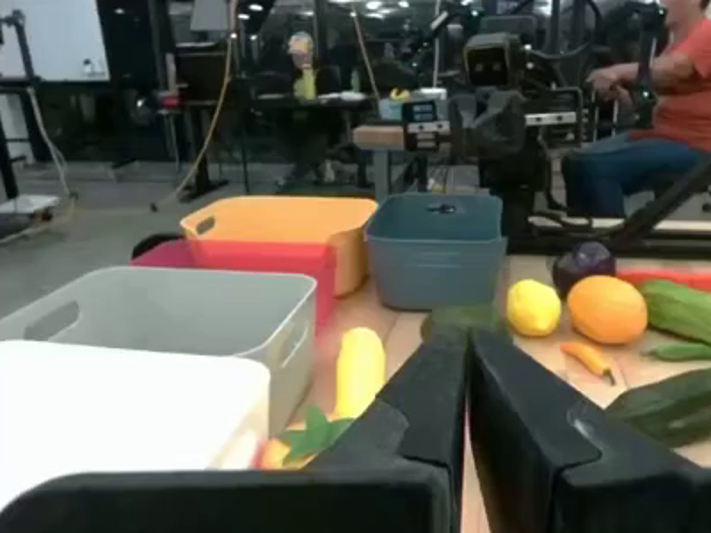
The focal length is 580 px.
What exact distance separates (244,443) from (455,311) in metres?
0.252

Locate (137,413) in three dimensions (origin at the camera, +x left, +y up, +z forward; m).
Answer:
(0.131, -0.089, 0.365)

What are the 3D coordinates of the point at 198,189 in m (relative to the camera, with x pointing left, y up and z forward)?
(1.260, 0.629, 4.788)

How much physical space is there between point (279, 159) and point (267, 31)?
0.905 meters

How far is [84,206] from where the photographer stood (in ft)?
15.788

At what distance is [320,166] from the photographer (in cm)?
422.3

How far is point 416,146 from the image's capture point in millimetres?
607

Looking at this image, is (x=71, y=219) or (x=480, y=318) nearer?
(x=480, y=318)

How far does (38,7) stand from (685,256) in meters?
4.807

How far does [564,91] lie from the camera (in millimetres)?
546

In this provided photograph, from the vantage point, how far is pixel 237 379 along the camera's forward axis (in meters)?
0.338

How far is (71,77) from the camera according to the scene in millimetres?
4394

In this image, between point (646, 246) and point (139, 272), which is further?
point (646, 246)

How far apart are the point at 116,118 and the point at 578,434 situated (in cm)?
531.4

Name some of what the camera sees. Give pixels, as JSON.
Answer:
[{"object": "seated person", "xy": [671, 79]}]

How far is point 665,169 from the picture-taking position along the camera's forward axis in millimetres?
2143

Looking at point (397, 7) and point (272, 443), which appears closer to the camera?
point (272, 443)

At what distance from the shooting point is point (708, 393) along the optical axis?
36.6 centimetres
